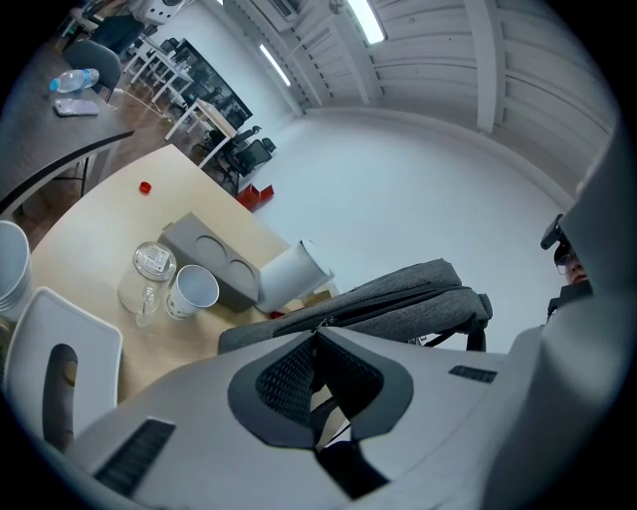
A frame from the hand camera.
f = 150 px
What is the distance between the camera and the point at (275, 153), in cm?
251.7 cm.
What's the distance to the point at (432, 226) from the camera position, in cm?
75.5 cm.
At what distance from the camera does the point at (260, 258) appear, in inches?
23.4 in.
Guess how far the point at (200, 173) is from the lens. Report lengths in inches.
20.1 in.
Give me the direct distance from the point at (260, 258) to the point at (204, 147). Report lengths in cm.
307.4 cm.
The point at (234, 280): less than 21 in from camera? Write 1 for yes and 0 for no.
1
